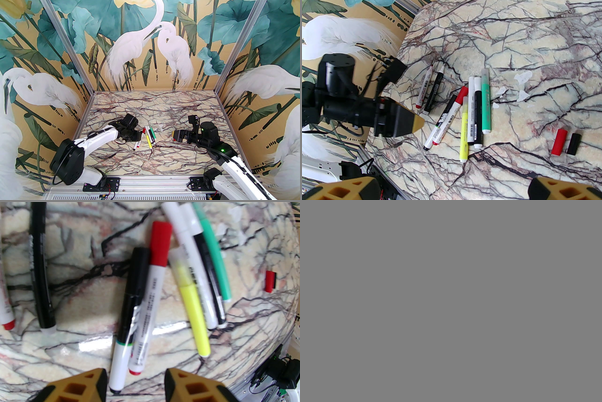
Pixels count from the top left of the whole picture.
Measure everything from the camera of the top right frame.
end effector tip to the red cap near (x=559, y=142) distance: 19.1 cm.
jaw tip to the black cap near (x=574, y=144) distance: 19.6 cm.
